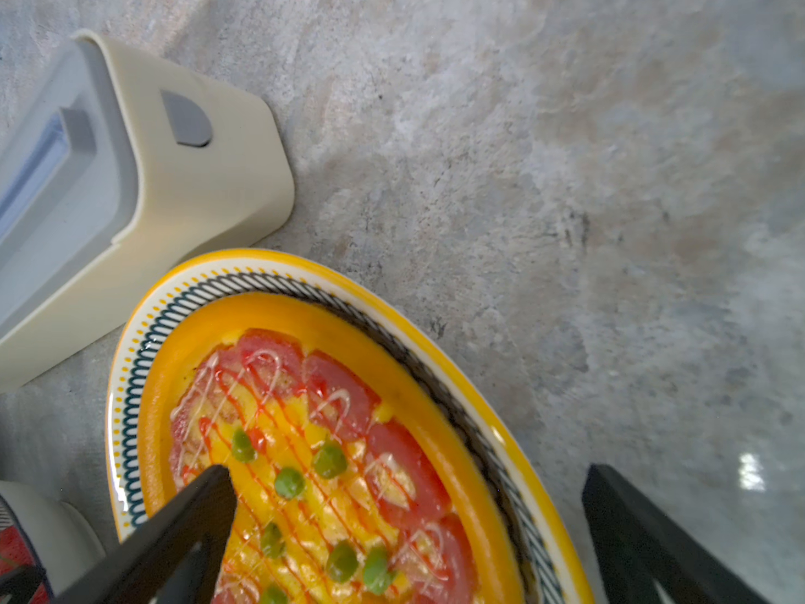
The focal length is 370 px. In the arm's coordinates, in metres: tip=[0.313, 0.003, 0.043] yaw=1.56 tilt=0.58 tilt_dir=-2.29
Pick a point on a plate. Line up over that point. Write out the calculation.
Plate: at (231, 272)
Going straight down, the gripper lands at: (427, 473)
Gap right in the image ≈ -0.067 m
Gap up in the image ≈ 0.048 m
Image right, in the arm's axes = (cos(yaw), sin(yaw)) = (cos(1.56), sin(1.56)) = (0.011, 1.000)
Image up, in the arm's axes = (-sin(yaw), cos(yaw)) = (-1.000, 0.011)
Move = gap right * image right + gap up * image up = -0.067 * (0.011, 1.000) + 0.048 * (-1.000, 0.011) = (-0.049, -0.066) m
Goal = tip + move = (0.313, 0.003) + (-0.049, -0.066) = (0.264, -0.063) m
Length of the move = sqrt((-0.049)^2 + (-0.066)^2) = 0.082 m
Lined up already (within 0.02 m)? 0.082 >= 0.02, so no
